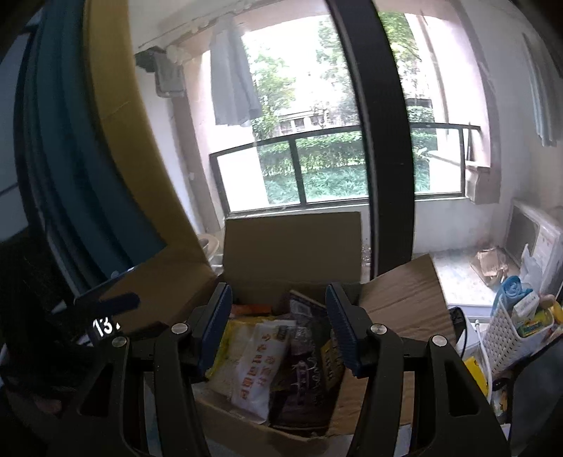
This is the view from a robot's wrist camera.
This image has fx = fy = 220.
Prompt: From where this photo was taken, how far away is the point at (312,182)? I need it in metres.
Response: 1.727 metres

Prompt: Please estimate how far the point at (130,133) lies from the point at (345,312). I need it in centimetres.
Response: 39.0 centimetres

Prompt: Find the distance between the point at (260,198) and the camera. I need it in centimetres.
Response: 191.5 centimetres

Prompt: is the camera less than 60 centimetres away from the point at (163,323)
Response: Yes

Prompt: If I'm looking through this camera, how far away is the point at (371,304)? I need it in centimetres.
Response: 23.6 centimetres

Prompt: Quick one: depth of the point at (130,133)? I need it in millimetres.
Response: 276 millimetres

